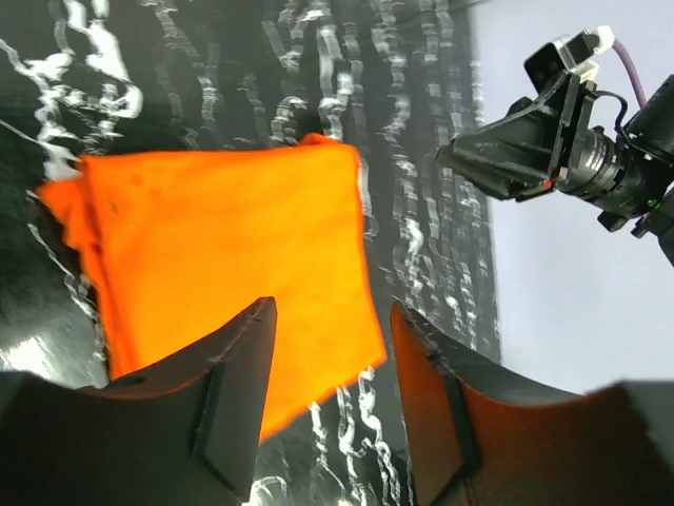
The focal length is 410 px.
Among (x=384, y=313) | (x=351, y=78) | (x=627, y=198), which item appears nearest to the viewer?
(x=627, y=198)

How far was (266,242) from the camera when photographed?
286 millimetres

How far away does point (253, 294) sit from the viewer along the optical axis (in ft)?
0.91

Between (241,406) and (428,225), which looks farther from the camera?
(428,225)

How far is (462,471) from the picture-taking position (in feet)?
0.22

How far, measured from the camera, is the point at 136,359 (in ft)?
0.71

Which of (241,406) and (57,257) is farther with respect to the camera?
(57,257)

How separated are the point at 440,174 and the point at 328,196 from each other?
0.27 meters

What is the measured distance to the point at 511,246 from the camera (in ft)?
2.39

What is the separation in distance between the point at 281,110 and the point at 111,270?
190mm

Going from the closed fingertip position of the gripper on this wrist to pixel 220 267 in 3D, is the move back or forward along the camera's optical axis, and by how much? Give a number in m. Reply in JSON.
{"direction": "forward", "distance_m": 0.107}

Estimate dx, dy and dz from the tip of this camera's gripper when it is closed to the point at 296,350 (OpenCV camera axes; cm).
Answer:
(-3.0, 5.1, 16.0)

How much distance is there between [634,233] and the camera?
14.55 inches

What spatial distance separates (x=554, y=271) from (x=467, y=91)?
1.107 feet

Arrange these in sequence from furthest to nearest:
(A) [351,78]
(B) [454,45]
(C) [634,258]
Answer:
(C) [634,258], (B) [454,45], (A) [351,78]

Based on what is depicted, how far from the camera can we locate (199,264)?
0.805ft

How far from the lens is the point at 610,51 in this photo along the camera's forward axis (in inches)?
23.07

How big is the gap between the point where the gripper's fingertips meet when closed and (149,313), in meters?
0.12

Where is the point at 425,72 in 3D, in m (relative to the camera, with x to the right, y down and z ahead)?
(0.110, -0.233, 0.516)

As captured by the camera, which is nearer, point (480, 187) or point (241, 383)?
point (241, 383)

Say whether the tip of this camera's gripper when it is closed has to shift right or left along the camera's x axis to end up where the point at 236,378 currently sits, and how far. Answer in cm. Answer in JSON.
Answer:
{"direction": "left", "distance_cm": 2.1}

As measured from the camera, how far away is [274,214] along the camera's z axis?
0.958 ft

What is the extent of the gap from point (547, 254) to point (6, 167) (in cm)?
72.3

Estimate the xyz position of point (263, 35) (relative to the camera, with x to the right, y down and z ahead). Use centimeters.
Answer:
(-5.8, -17.2, 31.6)

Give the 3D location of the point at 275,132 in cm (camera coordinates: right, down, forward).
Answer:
(-5.0, -9.9, 32.7)

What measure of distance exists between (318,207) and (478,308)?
42.7cm

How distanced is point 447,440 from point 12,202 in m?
0.23
